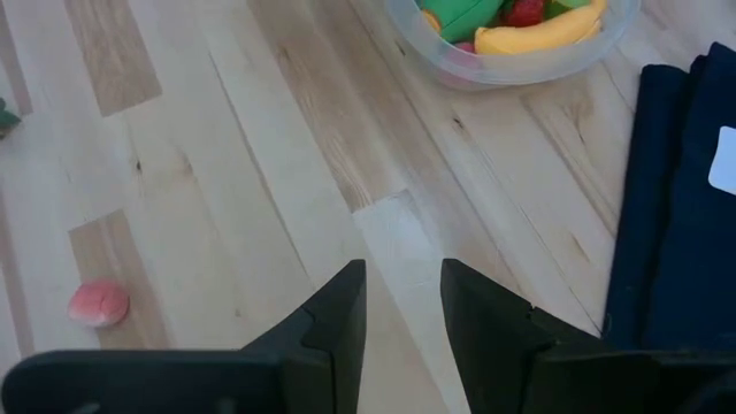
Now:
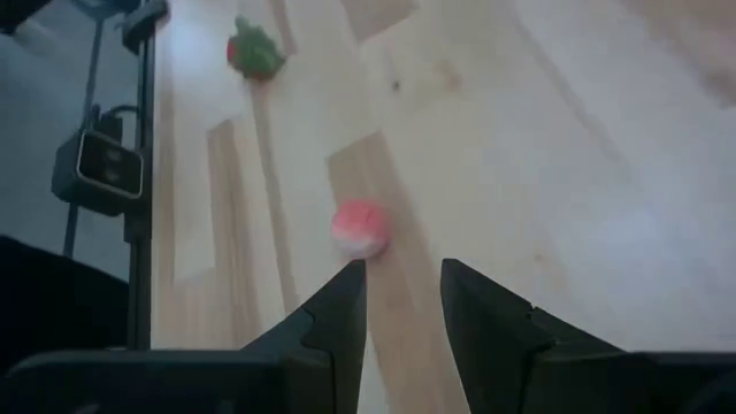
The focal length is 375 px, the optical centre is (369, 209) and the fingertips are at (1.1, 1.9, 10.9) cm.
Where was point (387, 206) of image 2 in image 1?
[128, 283]
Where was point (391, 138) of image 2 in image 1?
[133, 218]
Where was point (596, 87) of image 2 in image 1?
[285, 188]
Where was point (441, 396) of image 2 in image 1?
out of view
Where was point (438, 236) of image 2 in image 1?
[171, 303]
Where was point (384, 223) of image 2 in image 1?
[122, 300]
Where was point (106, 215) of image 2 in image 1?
out of view
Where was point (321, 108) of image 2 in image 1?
[64, 180]
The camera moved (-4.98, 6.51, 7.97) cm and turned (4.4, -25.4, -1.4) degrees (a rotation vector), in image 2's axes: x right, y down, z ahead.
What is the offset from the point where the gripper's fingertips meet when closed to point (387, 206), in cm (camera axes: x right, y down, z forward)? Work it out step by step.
In image 1: (128, 283)
Lens distortion: small
Without the rotation = (128, 283) rotated by (-4.4, 25.4, 1.4) degrees = (317, 297)
Disparity in y = 297 - 206 = 91 px
Pixels from centre = 297 - 209 = 88 px
Depth = (focal length * move down - pixels from centre * move ahead) / disparity = (375 * 6.51 - 88 * 7.97) / 91 = (2441.25 - 701.36) / 91 = 1739.89 / 91 = 19.1 cm
Right of the camera = (x - centre x) * depth / focal length = (387 - 369) * 19.1 / 375 = 0.9 cm
Down from the camera = (y - centre y) * depth / focal length = (206 - 209) * 19.1 / 375 = -0.2 cm
Offset = (right, down, depth) - fingertips = (0.9, -0.2, 19.1) - (1.1, 1.9, 10.9) = (-0.2, -2.1, 8.2) cm
Would the fingertips close on that exact spot? no
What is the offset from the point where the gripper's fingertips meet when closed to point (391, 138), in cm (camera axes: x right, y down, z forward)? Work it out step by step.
In image 1: (133, 218)
Lens distortion: small
Without the rotation = (133, 218) rotated by (-4.4, 25.4, 1.4) degrees = (324, 241)
Disparity in y = 241 - 138 = 103 px
Pixels from centre = 241 - 209 = 32 px
Depth = (focal length * move down - pixels from centre * move ahead) / disparity = (375 * 6.51 - 32 * 7.97) / 103 = (2441.25 - 255.04) / 103 = 2186.21 / 103 = 21.2 cm
Right of the camera = (x - centre x) * depth / focal length = (391 - 369) * 21.2 / 375 = 1.2 cm
Down from the camera = (y - centre y) * depth / focal length = (138 - 209) * 21.2 / 375 = -4.0 cm
Offset = (right, down, depth) - fingertips = (1.2, -4.0, 21.2) - (1.1, 1.9, 10.9) = (0.1, -5.9, 10.3) cm
Would the fingertips close on that exact spot? no
